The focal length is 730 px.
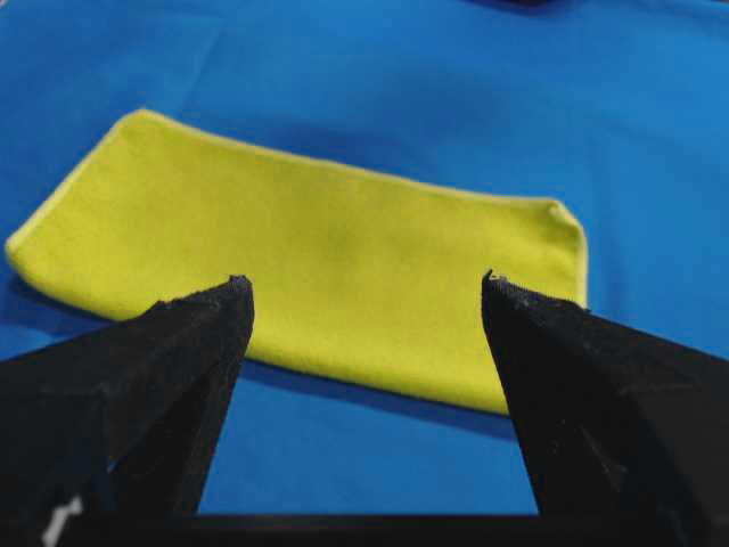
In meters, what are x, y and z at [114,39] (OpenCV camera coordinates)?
(-0.174, -0.169, 0.531)

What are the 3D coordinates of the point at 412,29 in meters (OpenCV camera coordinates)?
(0.050, -0.195, 0.589)

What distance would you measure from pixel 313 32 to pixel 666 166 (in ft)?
0.93

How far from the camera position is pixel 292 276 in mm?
391

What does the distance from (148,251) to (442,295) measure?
162 mm

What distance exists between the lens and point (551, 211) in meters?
0.43

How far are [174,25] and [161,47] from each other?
3.1 cm

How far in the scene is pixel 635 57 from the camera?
601 mm

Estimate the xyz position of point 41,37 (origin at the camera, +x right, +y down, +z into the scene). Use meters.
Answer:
(-0.224, -0.168, 0.521)

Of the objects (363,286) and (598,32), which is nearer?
(363,286)

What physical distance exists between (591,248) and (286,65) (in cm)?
25.5

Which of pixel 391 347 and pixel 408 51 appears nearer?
pixel 391 347

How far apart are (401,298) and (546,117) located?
0.723 ft

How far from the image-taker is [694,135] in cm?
53.7

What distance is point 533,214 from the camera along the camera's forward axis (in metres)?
0.43

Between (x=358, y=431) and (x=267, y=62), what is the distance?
12.00 inches

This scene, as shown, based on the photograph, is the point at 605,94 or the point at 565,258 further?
the point at 605,94

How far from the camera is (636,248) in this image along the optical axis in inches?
17.64

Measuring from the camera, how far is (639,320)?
16.15 inches

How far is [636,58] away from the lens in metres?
0.60

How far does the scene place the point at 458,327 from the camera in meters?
0.38
